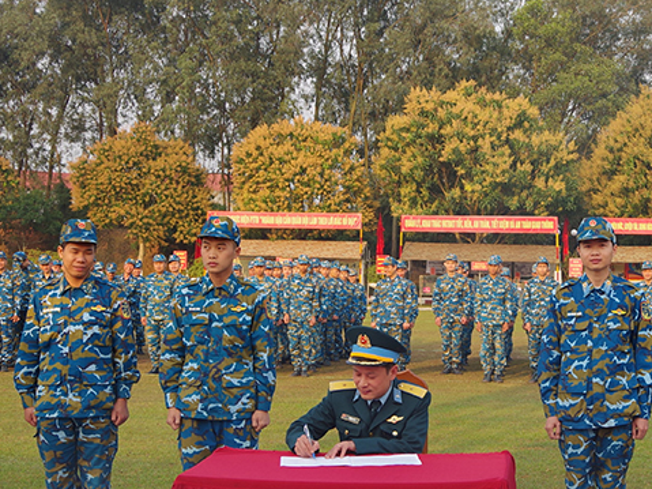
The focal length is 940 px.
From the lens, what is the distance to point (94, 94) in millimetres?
48258

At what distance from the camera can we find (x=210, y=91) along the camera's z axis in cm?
4708

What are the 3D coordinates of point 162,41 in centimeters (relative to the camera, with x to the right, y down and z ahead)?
(-836, -1043, 4916)

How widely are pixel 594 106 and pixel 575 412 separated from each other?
44816 millimetres

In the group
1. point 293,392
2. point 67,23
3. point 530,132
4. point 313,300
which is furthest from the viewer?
point 67,23

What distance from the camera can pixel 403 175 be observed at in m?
41.6

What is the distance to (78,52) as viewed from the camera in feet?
161

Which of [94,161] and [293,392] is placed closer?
[293,392]

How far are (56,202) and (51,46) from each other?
826cm

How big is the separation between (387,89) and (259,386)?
41.1 m

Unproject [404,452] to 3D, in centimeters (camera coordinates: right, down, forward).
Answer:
(37, 98, 443)

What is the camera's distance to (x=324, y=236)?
40.9 meters

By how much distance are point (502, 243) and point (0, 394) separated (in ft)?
97.1

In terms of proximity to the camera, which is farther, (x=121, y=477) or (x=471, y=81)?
(x=471, y=81)

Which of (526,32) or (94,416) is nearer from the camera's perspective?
(94,416)

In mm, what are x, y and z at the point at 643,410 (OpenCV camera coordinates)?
(1681, 882, 4909)

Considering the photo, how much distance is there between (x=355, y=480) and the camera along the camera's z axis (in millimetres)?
3692

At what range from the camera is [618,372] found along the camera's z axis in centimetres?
490

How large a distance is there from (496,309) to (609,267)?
9730 mm

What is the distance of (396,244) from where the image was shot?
45186 mm

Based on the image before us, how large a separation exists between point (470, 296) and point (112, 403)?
11.0 m

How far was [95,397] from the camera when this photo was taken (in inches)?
209

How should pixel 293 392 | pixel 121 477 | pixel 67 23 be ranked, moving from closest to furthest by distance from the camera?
1. pixel 121 477
2. pixel 293 392
3. pixel 67 23
